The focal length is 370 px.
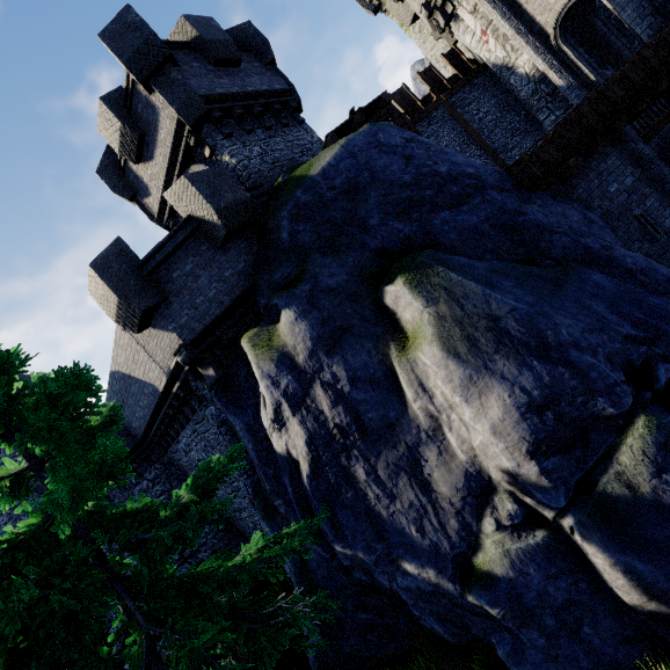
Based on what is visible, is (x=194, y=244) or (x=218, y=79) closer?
(x=194, y=244)

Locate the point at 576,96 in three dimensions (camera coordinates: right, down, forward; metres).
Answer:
(9.75, -9.62, 15.41)

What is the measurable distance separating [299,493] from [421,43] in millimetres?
27794

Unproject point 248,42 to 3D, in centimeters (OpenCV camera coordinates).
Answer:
(-344, -1157, 1460)

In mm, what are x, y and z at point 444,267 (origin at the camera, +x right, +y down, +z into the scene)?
(1970, -1221, 6791)

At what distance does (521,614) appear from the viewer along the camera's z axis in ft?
17.7

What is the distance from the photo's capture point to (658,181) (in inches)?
404

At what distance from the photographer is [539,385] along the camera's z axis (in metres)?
5.61

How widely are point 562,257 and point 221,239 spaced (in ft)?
26.3

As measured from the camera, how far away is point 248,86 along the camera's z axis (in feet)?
43.8

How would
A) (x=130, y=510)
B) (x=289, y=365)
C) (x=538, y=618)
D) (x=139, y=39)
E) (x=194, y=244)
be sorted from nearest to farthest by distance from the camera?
(x=538, y=618), (x=130, y=510), (x=289, y=365), (x=194, y=244), (x=139, y=39)

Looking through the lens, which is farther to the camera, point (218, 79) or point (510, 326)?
point (218, 79)

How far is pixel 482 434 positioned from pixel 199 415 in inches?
404

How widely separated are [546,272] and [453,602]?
5911mm

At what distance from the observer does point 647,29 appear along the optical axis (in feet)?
41.4

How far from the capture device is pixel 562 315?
5961mm

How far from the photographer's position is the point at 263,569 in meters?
5.85

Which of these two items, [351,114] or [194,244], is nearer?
[194,244]

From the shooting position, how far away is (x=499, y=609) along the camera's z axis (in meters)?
5.50

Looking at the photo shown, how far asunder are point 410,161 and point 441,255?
381 cm

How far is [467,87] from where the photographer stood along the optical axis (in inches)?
724

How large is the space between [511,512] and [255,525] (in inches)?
509

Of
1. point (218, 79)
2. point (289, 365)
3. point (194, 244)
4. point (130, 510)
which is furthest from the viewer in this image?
point (218, 79)
